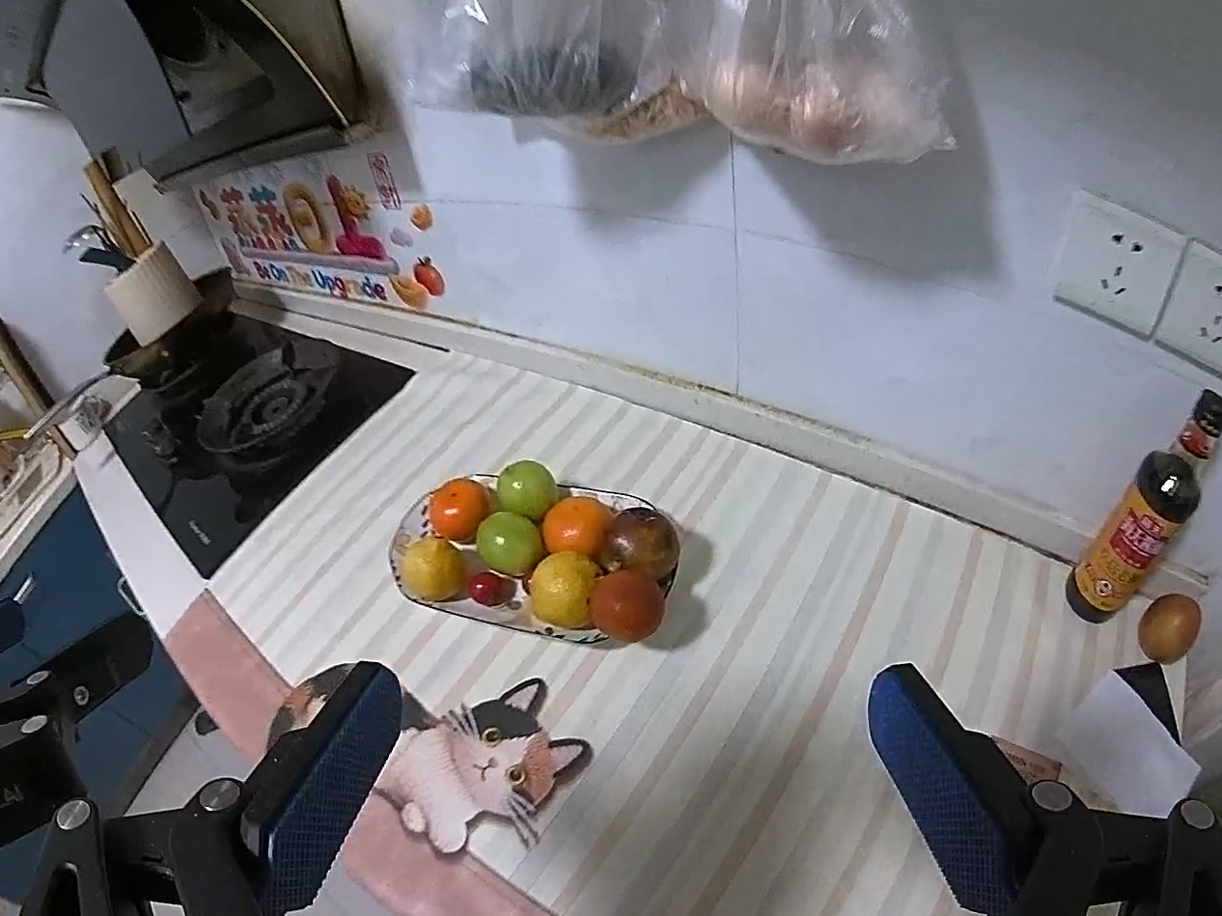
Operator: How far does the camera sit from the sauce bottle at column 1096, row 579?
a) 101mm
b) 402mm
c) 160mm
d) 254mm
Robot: b
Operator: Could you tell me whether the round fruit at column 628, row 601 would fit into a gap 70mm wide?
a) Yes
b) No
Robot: a
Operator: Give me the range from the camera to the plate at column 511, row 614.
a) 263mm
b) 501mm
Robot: b
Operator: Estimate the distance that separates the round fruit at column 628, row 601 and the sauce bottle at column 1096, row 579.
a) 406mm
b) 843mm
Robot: a
